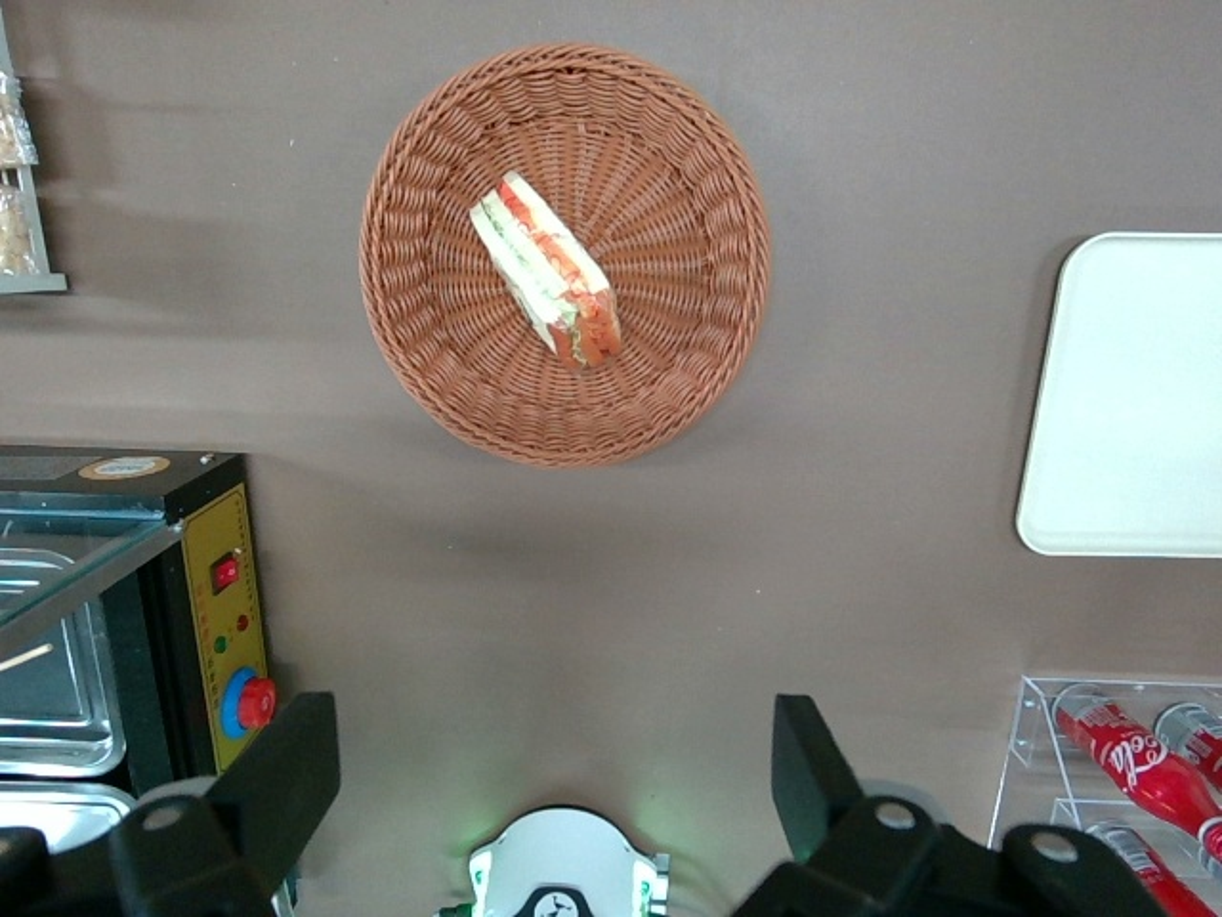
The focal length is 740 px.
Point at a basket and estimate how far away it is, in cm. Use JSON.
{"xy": [440, 362], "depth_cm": 57.5}
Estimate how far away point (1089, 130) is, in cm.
54.6
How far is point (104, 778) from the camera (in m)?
0.60
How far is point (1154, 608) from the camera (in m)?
0.66
